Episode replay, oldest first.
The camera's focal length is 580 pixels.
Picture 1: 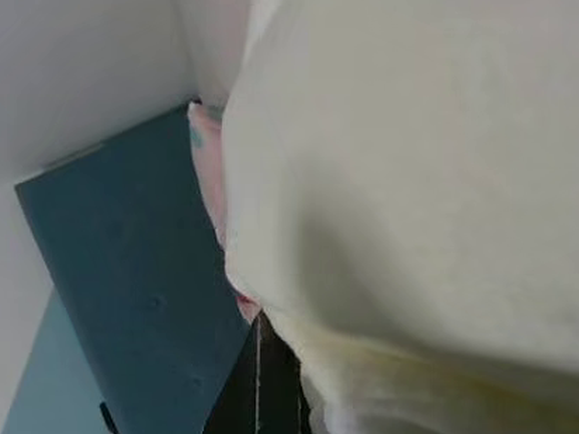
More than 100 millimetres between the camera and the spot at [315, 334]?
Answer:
No.
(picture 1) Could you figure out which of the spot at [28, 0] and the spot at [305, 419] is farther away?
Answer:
I'd go with the spot at [28, 0].
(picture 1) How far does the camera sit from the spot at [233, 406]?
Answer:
About 73 millimetres from the camera.
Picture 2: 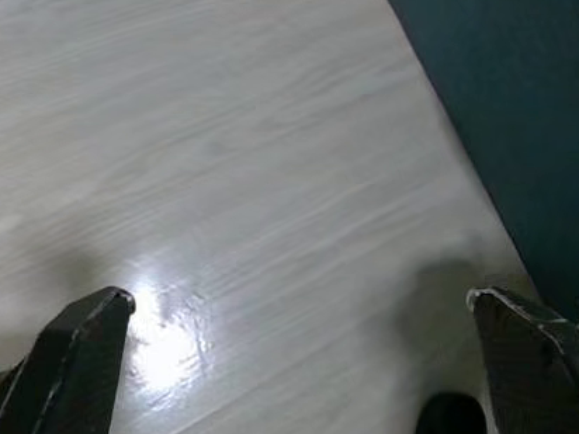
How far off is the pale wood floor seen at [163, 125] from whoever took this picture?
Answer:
Looks like 517 millimetres.
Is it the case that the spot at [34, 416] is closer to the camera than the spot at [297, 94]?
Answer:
Yes.
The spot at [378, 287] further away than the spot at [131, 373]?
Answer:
Yes.
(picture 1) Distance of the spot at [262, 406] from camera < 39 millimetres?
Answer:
No.
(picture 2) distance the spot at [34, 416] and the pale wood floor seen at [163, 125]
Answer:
It's about 469 millimetres.
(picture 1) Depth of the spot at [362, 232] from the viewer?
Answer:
Looks like 70 millimetres.
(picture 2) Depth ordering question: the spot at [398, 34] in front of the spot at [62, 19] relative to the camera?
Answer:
No.
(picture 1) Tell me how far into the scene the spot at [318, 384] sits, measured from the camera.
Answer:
Close to 68 millimetres.
